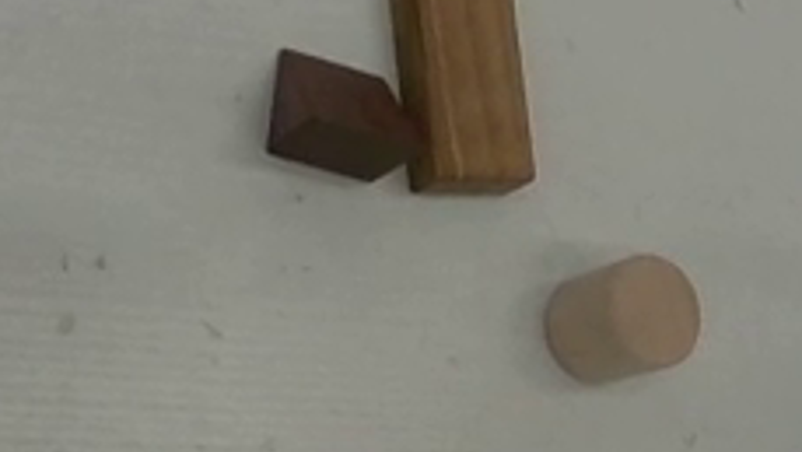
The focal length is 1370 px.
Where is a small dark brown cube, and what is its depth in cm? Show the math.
Pixel: (334, 117)
Opposite edges: (269, 100), (418, 140)
Apparent size = √((418 - 269)² + (140 - 100)²) = 154 px
Real size ≈ 3.7 cm
Depth = focal length × real size / apparent size = 1370 × 3.7 / 154 = 32.9 cm
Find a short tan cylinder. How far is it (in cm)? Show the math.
Pixel: (625, 320)
Opposite edges: (547, 346), (696, 296)
Apparent size = √((696 - 547)² + (346 - 296)²) = 157 px
Real size ≈ 4.1 cm
Depth = focal length × real size / apparent size = 1370 × 4.1 / 157 = 35.8 cm
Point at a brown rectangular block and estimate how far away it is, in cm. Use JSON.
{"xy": [460, 71], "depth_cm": 34.7}
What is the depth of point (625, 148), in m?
0.387
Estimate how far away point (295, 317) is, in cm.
32.9
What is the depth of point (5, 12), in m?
0.309
